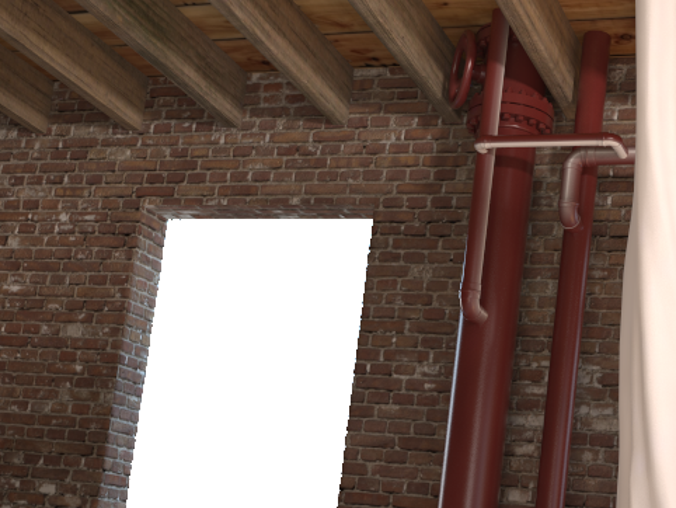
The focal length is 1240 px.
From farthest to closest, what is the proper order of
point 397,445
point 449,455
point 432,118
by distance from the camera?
point 432,118, point 397,445, point 449,455

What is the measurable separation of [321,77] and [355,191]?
1.77ft

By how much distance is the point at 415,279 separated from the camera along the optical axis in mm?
5742

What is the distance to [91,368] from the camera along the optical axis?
6.40 metres

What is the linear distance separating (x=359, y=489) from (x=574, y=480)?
1.01m

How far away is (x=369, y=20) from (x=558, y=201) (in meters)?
1.04

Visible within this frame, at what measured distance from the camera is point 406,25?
5313 mm

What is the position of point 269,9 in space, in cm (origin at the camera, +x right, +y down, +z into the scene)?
(-28, -102, 550)

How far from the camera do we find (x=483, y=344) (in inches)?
204

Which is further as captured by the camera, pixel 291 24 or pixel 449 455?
pixel 291 24

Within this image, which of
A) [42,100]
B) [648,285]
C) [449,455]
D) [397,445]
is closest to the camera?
[648,285]

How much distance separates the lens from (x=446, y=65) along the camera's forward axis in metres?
5.71

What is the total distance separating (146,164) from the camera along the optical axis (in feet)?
21.6

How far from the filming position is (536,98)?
539 cm

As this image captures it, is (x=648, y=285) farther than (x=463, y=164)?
No

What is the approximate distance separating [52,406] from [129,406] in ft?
1.25

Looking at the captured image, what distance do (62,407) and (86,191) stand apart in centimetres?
113

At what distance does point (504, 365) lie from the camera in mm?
5171

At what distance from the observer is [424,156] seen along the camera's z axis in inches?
233

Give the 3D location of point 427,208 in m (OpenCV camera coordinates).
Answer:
(0.41, -0.21, 5.82)

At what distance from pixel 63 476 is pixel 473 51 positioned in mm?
2894

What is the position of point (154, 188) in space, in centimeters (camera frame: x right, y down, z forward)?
(-91, -31, 653)

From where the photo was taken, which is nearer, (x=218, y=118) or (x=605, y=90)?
(x=605, y=90)
